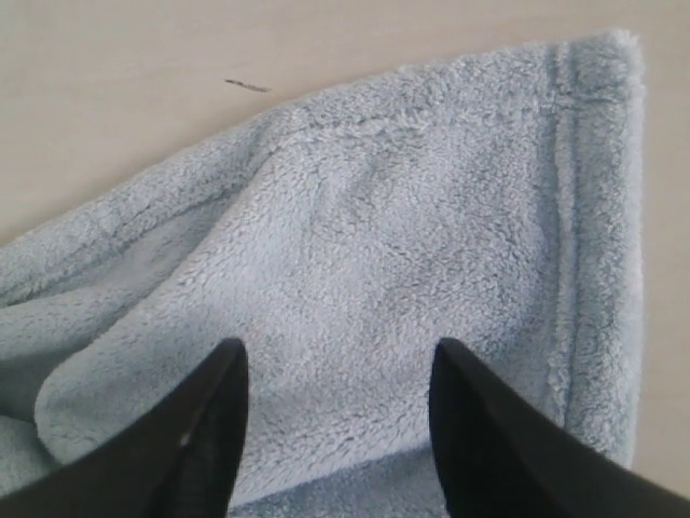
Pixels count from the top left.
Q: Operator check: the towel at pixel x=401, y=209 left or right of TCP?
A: right
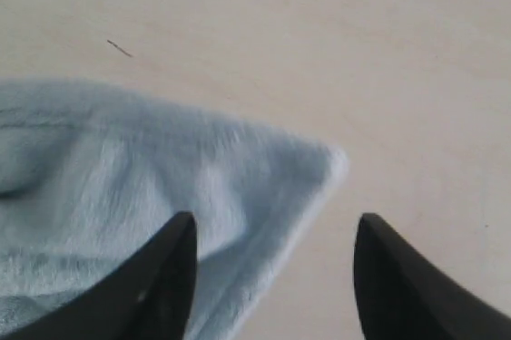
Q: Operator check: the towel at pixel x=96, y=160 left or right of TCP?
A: left
